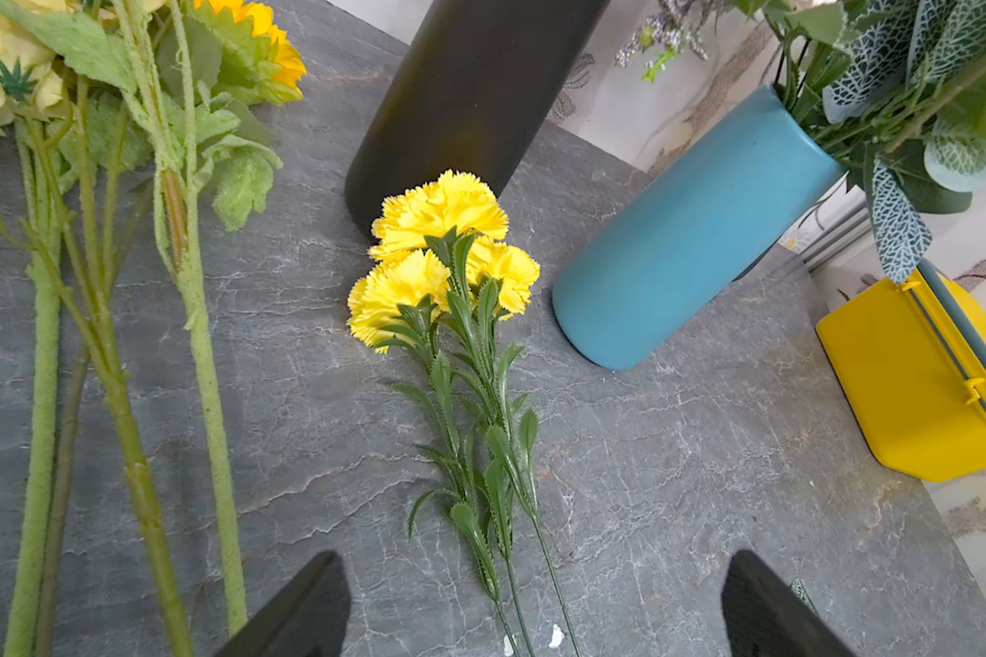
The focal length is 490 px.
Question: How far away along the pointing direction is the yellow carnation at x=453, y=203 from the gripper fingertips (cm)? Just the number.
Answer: 19.1

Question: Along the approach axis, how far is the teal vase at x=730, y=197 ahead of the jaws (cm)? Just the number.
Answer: 22.4

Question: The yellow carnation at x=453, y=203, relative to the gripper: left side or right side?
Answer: left

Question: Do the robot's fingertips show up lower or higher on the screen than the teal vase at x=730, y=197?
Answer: lower

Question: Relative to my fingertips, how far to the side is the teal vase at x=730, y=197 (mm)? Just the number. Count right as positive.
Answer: 119

